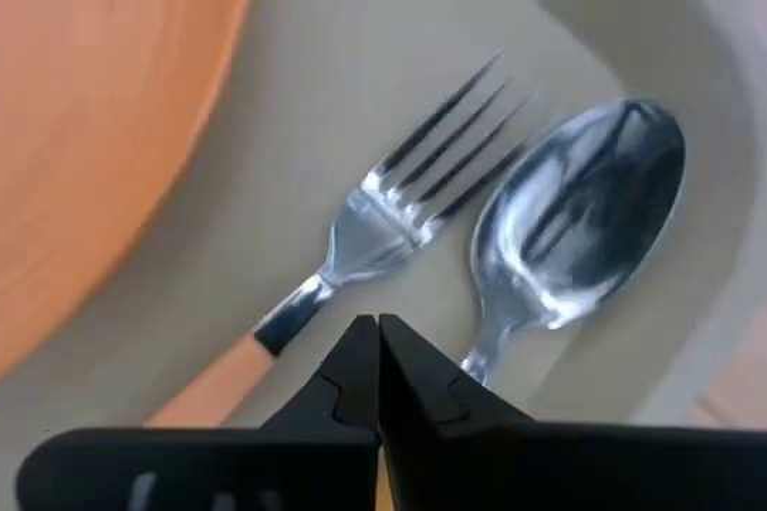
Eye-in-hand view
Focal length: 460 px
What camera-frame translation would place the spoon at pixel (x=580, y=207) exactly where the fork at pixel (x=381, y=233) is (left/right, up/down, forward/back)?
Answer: left by 5.1 centimeters, down by 0.6 centimeters, forward by 0.4 centimeters
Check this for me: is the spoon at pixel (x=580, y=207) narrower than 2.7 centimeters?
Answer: no
